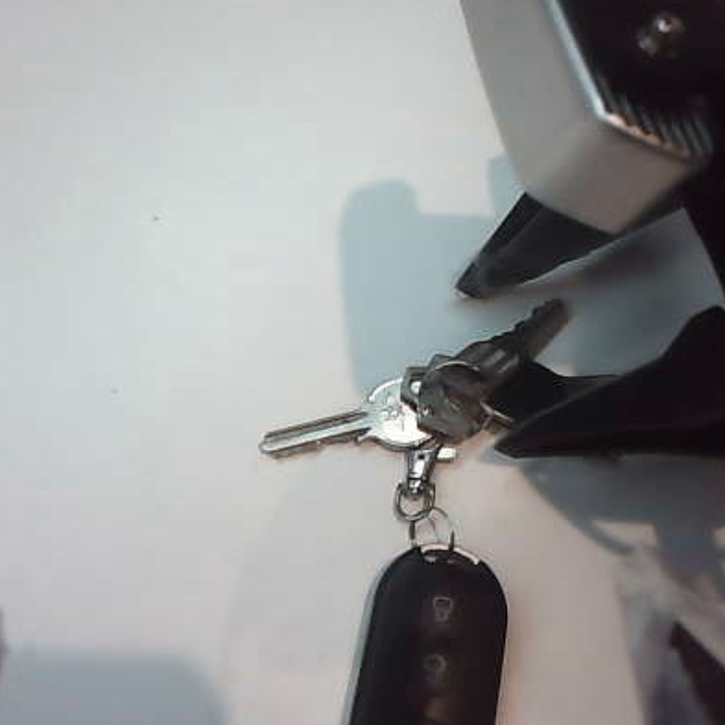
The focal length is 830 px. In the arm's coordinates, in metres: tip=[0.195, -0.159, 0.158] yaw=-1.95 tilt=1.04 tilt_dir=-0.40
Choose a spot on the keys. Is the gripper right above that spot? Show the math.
Keys: pixel (423, 399)
Where the gripper would land: (326, 723)
Gap right in the image ≈ 0.024 m
Gap up in the image ≈ 0.084 m
Image right, in the arm's axes = (cos(yaw), sin(yaw)) = (cos(-1.95), sin(-1.95)) = (-0.370, -0.929)
Image up, in the arm's axes = (-sin(yaw), cos(yaw)) = (0.929, -0.370)
Move = gap right × image right + gap up × image up = 0.024 × (-0.370, -0.929) + 0.084 × (0.929, -0.370) = (0.069, -0.053) m
New position = tip + move = (0.195, -0.159) + (0.069, -0.053) = (0.264, -0.212) m
Distance to move = √(0.069² + (-0.053)²) = 0.087 m
Lined up (within 0.02 m)? 0.087 ≥ 0.02, so no
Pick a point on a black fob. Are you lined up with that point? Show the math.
Black fob: pixel (423, 659)
Where the gripper would land: (326, 723)
Gap right in the image ≈ 0.023 m
Gap up in the image ≈ 0.013 m
Image right, in the arm's axes = (cos(yaw), sin(yaw)) = (cos(-1.95), sin(-1.95)) = (-0.370, -0.929)
Image up, in the arm's axes = (-sin(yaw), cos(yaw)) = (0.929, -0.370)
Move = gap right × image right + gap up × image up = 0.023 × (-0.370, -0.929) + 0.013 × (0.929, -0.370) = (0.004, -0.026) m
New position = tip + move = (0.195, -0.159) + (0.004, -0.026) = (0.199, -0.185) m
Distance to move = √(0.004² + (-0.026)²) = 0.026 m
Lined up (within 0.02 m)? 0.026 ≥ 0.02, so no
